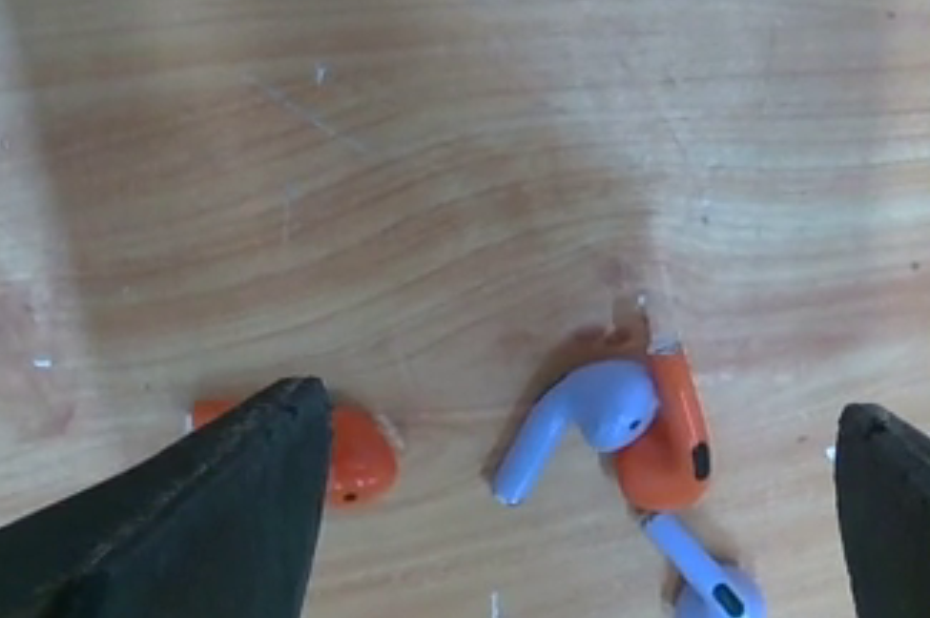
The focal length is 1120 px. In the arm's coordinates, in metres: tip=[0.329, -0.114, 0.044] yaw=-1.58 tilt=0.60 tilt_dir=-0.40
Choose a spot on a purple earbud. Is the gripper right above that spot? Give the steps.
Purple earbud: at (608, 399)
Spot straight below the gripper: (523, 320)
Offset right in the picture: about 0.011 m
Offset up in the picture: about -0.010 m
Picture right, in the arm's axes = (cos(yaw), sin(yaw)) = (cos(-1.58), sin(-1.58)) = (-0.009, -1.000)
Picture up, in the arm's axes = (-sin(yaw), cos(yaw)) = (1.000, -0.009)
Move = offset right * picture right + offset up * picture up = 0.011 * (-0.009, -1.000) + (-0.010) * (1.000, -0.009) = (-0.010, -0.011) m
New position = tip + move = (0.329, -0.114) + (-0.010, -0.011) = (0.319, -0.125) m
Length of the move = sqrt((-0.010)^2 + (-0.011)^2) = 0.015 m
Lined up (within 0.02 m)? 0.015 < 0.02, so yes
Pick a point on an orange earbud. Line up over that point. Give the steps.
Orange earbud: at (665, 470)
Spot straight below the gripper: (523, 320)
Offset right in the picture: about 0.022 m
Offset up in the picture: about -0.026 m
Picture right, in the arm's axes = (cos(yaw), sin(yaw)) = (cos(-1.58), sin(-1.58)) = (-0.009, -1.000)
Picture up, in the arm's axes = (-sin(yaw), cos(yaw)) = (1.000, -0.009)
Move = offset right * picture right + offset up * picture up = 0.022 * (-0.009, -1.000) + (-0.026) * (1.000, -0.009) = (-0.026, -0.022) m
New position = tip + move = (0.329, -0.114) + (-0.026, -0.022) = (0.303, -0.136) m
Length of the move = sqrt((-0.026)^2 + (-0.022)^2) = 0.034 m
Lined up already (within 0.02 m)? 0.034 >= 0.02, so no
